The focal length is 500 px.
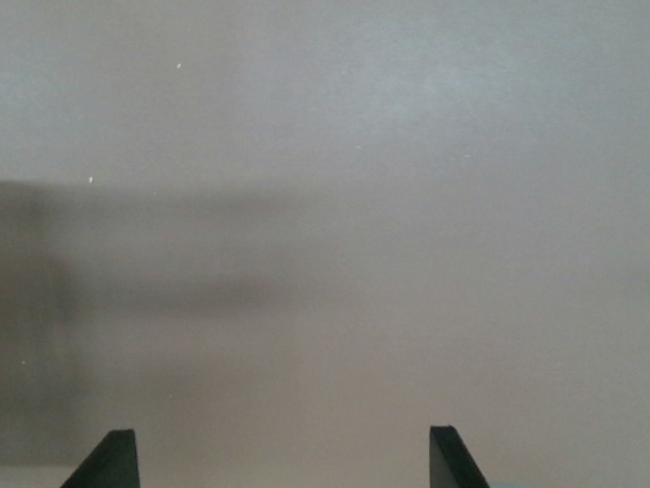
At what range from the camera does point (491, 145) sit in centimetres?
51.6

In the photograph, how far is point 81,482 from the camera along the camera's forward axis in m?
0.114

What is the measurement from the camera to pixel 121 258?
1.791 feet

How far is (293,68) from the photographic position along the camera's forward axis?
50.0cm

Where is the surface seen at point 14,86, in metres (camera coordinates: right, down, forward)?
(-0.319, -0.162, 0.504)

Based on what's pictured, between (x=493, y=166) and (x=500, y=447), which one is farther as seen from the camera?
(x=500, y=447)

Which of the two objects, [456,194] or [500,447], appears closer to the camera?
[456,194]

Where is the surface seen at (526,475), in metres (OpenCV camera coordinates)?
(0.249, 0.287, 0.608)

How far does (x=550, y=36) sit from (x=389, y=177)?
206 mm

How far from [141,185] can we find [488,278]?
0.389 meters

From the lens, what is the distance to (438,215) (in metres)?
0.533

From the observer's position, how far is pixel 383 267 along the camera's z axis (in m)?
0.547

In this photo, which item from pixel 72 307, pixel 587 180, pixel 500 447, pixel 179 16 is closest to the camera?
pixel 179 16

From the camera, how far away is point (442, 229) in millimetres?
536

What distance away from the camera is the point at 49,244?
54.2cm

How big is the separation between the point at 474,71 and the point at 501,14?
0.186 ft

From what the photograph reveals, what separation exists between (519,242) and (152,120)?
1.343 ft

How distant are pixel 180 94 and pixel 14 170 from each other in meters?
0.199

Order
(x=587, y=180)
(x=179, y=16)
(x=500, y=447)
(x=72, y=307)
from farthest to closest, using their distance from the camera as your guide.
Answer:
1. (x=500, y=447)
2. (x=72, y=307)
3. (x=587, y=180)
4. (x=179, y=16)

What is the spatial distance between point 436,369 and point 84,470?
1.646 ft

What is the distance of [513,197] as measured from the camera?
528 mm

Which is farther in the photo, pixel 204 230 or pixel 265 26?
pixel 204 230

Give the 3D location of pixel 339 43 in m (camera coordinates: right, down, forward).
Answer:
(0.015, -0.198, 0.494)
